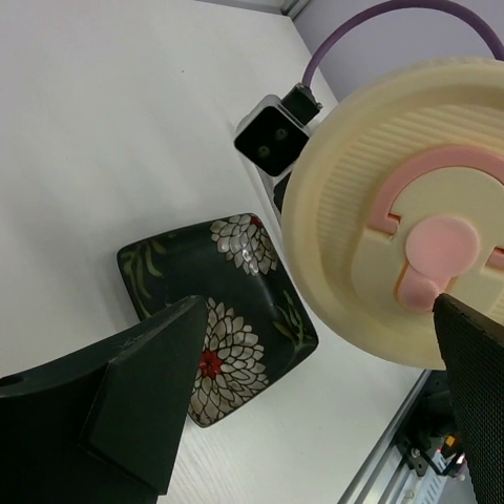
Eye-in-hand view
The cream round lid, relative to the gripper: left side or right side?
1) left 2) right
2
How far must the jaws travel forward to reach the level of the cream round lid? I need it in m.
0.021m.
